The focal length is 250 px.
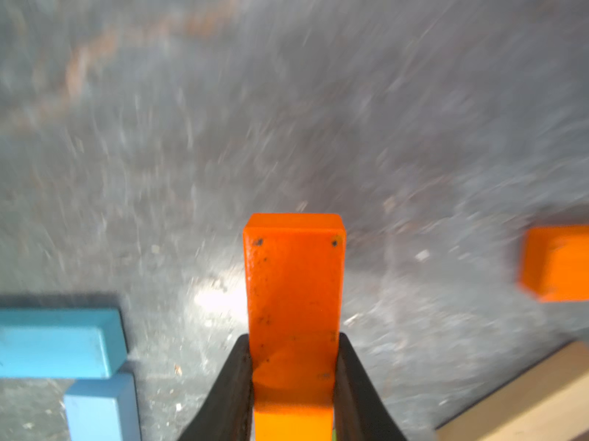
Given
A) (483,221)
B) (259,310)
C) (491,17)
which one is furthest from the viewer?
(483,221)

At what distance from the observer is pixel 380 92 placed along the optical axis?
0.10 metres

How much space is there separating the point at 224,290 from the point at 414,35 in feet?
0.46

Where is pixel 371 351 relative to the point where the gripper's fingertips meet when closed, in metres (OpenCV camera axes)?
(0.041, 0.018, 0.040)

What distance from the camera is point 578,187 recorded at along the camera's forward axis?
0.11m

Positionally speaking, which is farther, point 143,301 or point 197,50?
point 143,301

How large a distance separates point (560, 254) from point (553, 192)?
2.7cm

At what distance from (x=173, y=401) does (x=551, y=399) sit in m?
0.20

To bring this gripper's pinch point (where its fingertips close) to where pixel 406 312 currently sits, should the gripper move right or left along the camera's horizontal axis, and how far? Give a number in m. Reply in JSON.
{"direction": "right", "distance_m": 0.058}

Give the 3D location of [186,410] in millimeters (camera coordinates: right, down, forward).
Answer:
(-65, 106, 150)

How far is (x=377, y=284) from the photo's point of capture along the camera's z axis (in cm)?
12.7

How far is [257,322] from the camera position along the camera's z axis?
3.00 inches

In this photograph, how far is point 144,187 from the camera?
0.12 metres

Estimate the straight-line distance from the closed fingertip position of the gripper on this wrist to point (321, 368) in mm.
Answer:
18

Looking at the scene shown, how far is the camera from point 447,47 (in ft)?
0.33

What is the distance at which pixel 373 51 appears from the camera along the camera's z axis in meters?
0.10

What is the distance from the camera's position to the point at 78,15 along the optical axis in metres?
0.10

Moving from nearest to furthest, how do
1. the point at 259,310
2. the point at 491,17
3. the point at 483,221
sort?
the point at 259,310 < the point at 491,17 < the point at 483,221

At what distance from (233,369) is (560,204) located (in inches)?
6.13

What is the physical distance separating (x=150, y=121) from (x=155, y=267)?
0.07 m

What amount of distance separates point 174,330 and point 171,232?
0.05 m

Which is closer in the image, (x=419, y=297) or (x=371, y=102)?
(x=371, y=102)

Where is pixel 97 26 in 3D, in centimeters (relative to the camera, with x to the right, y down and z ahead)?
(-8.4, -7.7, 10.3)

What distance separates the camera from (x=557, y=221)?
11.7 centimetres

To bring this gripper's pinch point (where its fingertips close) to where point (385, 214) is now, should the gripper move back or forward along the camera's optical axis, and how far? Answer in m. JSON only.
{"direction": "forward", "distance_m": 0.021}

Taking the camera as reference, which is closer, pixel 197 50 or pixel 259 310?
pixel 259 310

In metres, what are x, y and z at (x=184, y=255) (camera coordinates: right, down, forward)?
(-0.056, 0.017, 0.126)
